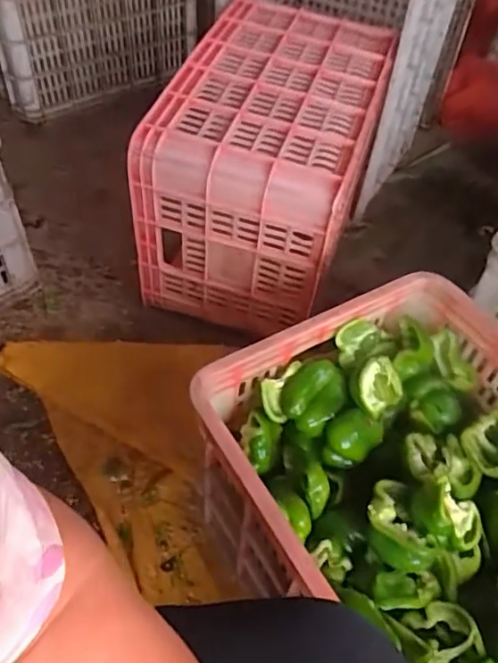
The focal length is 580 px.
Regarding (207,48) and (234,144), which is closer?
(234,144)

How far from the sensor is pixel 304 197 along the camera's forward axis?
0.713 meters

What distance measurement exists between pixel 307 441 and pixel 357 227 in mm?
611

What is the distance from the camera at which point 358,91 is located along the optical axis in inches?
33.01

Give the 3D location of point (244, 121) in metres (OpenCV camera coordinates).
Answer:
(-0.005, -0.275, 0.767)

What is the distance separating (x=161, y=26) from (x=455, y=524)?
51.62 inches

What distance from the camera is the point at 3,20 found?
1.202m

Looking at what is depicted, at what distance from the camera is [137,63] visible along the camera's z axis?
1.515 metres

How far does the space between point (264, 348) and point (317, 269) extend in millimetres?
218

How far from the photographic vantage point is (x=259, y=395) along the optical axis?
2.110ft

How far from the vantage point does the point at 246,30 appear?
2.990 ft

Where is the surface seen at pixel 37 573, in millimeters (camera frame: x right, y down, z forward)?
(-83, 94, 224)

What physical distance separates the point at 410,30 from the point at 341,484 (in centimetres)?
72.1

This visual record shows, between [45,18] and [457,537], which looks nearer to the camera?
[457,537]

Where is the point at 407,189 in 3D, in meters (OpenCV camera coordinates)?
(0.325, -0.291, 1.202)

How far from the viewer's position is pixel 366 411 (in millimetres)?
634

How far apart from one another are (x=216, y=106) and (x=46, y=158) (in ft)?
2.273

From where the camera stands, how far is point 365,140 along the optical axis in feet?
2.527

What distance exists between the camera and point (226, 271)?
83.7 centimetres

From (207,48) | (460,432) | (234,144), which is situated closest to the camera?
(460,432)

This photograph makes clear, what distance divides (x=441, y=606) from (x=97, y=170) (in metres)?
1.072

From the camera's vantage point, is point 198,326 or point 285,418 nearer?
point 285,418

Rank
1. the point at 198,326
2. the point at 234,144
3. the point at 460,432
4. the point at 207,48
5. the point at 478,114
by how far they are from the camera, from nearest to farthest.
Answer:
the point at 460,432, the point at 234,144, the point at 207,48, the point at 198,326, the point at 478,114
